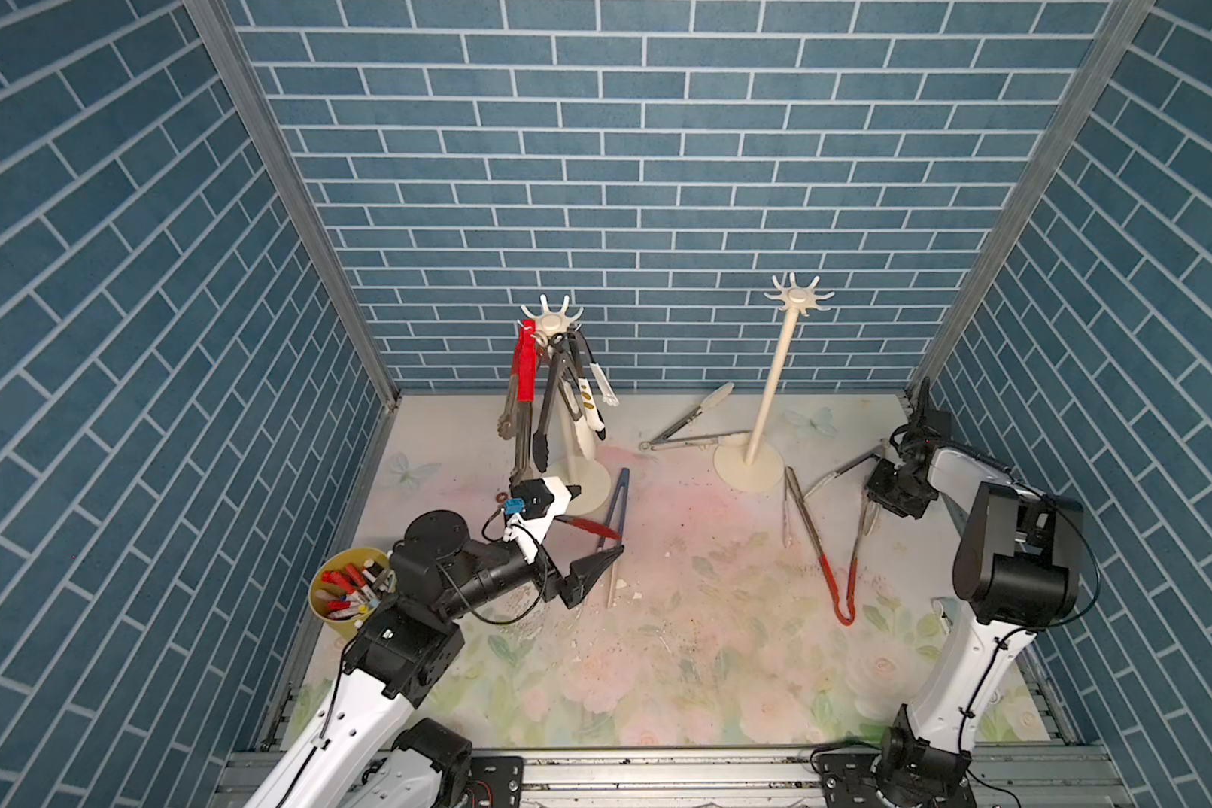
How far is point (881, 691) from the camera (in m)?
0.85
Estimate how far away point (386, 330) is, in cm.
113.9
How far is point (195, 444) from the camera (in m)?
0.71
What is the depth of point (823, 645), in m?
0.88
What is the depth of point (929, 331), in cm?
115.2
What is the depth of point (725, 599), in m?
0.93
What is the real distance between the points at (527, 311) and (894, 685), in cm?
77.8
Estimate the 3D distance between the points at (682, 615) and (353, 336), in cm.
84.4
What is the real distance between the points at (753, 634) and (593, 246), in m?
0.72
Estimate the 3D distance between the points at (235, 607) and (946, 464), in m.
1.00
